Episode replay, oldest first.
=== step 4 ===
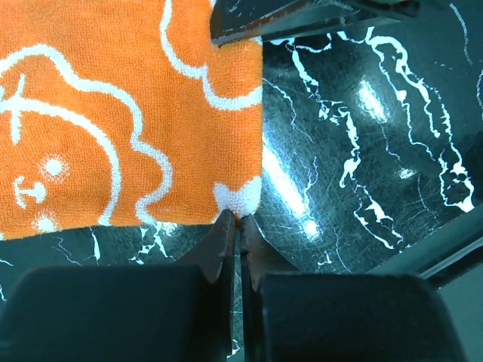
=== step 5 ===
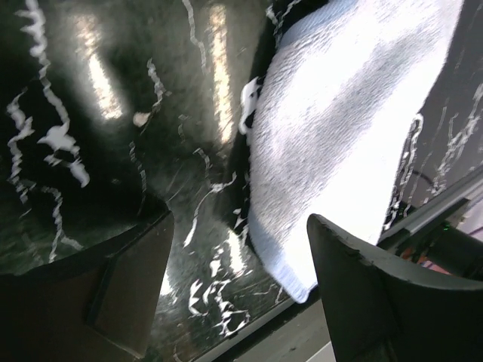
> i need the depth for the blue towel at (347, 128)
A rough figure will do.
~0.18 m
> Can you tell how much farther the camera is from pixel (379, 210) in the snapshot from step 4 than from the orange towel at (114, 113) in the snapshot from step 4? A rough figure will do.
~0.04 m
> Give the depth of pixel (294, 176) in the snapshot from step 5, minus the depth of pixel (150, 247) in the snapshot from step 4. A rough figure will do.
-0.03 m
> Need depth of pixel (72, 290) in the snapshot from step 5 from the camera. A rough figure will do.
~0.06 m
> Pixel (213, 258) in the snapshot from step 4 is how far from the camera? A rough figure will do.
~0.09 m
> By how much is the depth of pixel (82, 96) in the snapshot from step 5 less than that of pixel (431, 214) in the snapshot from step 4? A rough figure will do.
0.11 m
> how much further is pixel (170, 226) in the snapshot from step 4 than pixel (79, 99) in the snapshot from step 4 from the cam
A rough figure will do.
~0.03 m
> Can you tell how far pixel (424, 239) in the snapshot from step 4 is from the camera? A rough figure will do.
~0.22 m
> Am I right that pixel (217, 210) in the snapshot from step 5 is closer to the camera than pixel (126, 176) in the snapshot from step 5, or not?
no
